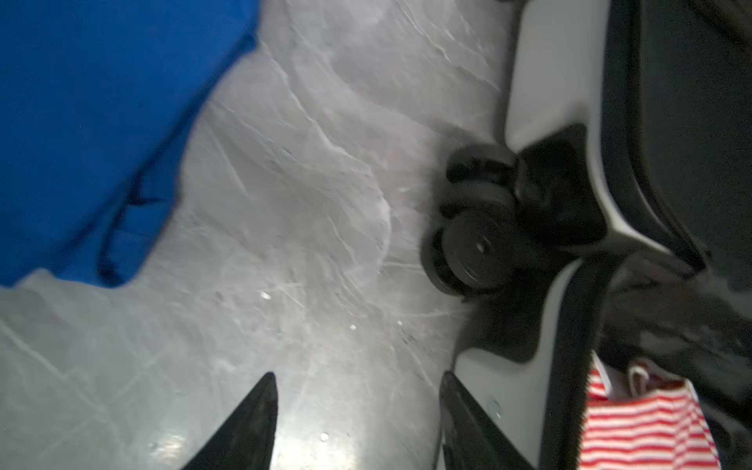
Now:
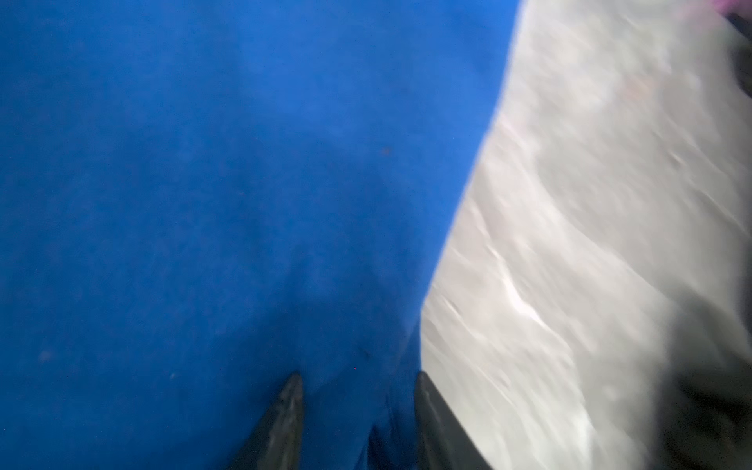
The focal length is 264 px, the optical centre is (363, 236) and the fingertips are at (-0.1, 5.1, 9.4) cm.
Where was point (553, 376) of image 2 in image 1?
[360, 183]
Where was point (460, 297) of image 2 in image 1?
[290, 146]
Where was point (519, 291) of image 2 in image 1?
[330, 139]
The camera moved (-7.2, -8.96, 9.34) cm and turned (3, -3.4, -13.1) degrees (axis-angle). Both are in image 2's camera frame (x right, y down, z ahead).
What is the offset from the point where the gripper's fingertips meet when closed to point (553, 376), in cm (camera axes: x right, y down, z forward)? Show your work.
Same point in image 1: (360, 183)
Lens distortion: small, but non-square pixels can throw off triangulation
Depth ≈ 12.5 cm
Right of the camera ≈ 9.1 cm
Down from the camera ≈ 6.2 cm
Offset = (right, down, depth) - fingertips = (9.1, 6.2, 12.5) - (-0.1, 5.1, 9.4) = (9.2, 1.1, 3.1) cm
Between the fingers? no
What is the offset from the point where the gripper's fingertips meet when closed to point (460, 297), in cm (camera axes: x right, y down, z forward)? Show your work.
Same point in image 1: (290, 146)
Lens distortion: small, but non-square pixels can throw off triangulation
Depth ≈ 11.8 cm
Right of the camera ≈ 4.3 cm
Down from the camera ≈ 2.5 cm
Offset = (right, down, depth) - fingertips = (4.3, 2.5, 11.8) - (-0.1, 5.1, 9.4) = (4.4, -2.6, 2.4) cm
Between the fingers? no
